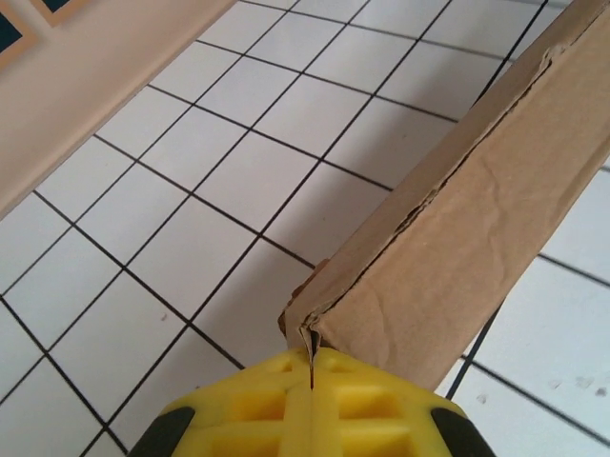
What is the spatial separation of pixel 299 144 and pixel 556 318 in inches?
10.74

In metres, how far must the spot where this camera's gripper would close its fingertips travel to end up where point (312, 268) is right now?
0.230

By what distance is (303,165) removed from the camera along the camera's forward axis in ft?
1.253

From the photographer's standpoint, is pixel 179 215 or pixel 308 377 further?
pixel 179 215

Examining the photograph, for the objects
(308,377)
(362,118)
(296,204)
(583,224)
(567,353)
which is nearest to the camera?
(308,377)

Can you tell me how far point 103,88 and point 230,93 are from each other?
7.28 inches

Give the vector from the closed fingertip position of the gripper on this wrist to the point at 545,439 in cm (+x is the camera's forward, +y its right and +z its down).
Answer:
(13.6, 14.8, 9.4)

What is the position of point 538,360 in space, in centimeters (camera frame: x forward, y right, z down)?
(25.1, 15.8, 8.7)

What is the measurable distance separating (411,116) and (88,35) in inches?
16.08

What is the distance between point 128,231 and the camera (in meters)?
0.390

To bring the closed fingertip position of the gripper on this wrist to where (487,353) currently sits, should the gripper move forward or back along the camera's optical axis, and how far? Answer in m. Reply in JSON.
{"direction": "forward", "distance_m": 0.166}

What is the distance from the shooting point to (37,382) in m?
0.329

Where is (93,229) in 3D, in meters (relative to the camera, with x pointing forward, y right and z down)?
(0.403, -0.225, -0.001)

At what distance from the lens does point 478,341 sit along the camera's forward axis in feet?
0.868

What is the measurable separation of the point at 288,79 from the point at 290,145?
0.106 m

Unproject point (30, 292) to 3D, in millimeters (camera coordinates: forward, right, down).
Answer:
(380, -277, 63)

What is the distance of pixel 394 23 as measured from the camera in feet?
1.514

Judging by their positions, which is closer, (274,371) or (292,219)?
(274,371)

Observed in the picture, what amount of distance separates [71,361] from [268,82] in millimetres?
362

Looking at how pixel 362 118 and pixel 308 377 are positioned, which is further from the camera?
pixel 362 118

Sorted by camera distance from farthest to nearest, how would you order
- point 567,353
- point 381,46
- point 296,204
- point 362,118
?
point 381,46 > point 362,118 > point 296,204 > point 567,353

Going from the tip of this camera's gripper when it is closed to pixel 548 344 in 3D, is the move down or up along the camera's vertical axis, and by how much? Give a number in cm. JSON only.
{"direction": "down", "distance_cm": 4.3}

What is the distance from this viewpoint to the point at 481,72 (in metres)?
0.390

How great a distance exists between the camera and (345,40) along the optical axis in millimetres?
466

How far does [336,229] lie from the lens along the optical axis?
13.24 inches

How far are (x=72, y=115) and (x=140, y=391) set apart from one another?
37.7 cm

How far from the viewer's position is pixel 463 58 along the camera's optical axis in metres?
0.405
